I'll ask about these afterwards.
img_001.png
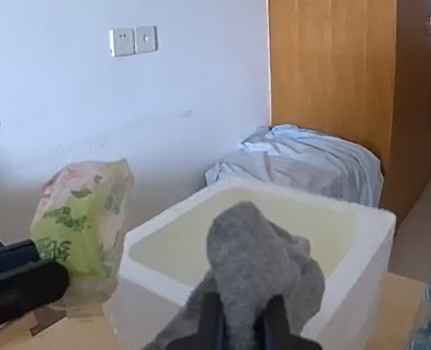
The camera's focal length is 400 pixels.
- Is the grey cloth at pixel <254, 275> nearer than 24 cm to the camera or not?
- Yes.
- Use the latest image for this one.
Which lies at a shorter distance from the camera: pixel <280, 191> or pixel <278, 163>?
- Pixel <280, 191>.
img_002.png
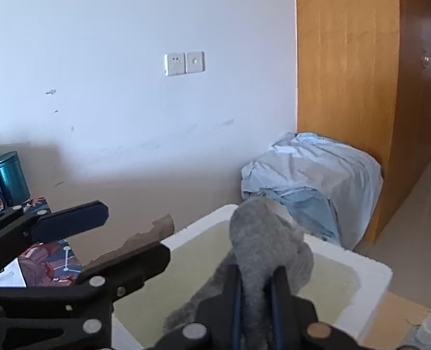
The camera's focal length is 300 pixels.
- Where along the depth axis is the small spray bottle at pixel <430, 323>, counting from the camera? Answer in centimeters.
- ~17.7 cm.
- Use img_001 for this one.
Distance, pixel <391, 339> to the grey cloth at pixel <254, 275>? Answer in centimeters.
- ~35.1 cm.
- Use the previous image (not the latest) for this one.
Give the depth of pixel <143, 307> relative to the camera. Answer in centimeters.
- ~25.5 cm.
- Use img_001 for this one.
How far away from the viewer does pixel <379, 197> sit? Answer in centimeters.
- ~156.6 cm.
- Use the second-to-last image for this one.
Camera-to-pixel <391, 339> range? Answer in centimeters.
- ~37.4 cm.
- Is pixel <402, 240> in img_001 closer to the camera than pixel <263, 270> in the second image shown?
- No.
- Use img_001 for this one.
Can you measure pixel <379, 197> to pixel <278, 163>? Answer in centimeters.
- ~46.1 cm.
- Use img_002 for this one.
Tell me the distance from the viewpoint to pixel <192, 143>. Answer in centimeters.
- ~125.0 cm.
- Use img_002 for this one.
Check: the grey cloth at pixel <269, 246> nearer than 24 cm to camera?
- Yes.
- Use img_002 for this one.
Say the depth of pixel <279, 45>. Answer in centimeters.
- ~142.6 cm.
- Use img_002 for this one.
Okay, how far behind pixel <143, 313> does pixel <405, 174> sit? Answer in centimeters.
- ~148.4 cm.
